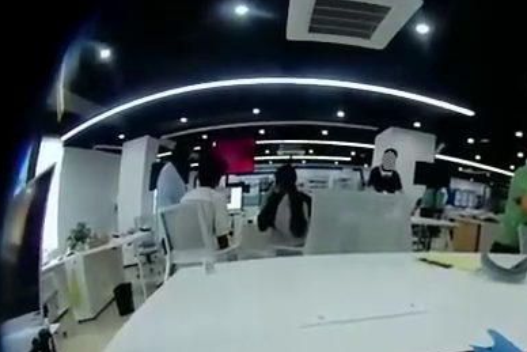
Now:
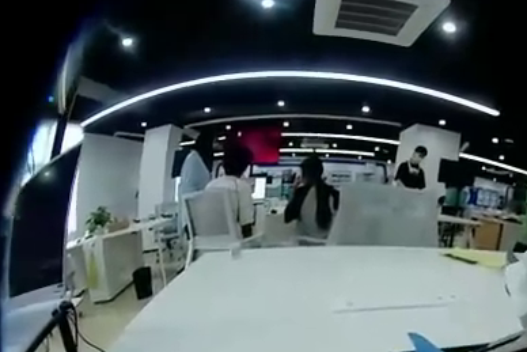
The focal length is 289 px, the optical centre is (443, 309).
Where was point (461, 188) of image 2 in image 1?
[437, 189]
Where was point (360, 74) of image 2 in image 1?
[334, 78]
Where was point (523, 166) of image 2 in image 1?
[500, 165]
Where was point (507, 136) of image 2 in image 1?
[483, 136]
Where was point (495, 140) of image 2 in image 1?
[470, 141]
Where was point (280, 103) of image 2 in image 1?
[255, 111]
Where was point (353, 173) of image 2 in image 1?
[330, 178]
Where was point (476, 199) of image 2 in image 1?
[453, 200]
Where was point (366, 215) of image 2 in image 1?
[343, 221]
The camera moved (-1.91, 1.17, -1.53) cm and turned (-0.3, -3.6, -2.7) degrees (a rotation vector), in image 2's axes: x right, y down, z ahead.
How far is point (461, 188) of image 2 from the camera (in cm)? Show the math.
In image 1: (437, 189)
Lens distortion: too large to triangulate
Depth by eye ≈ 414.7 cm
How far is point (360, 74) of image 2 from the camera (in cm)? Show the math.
In image 1: (334, 78)
Lens distortion: too large to triangulate
Depth by eye ≈ 301.0 cm
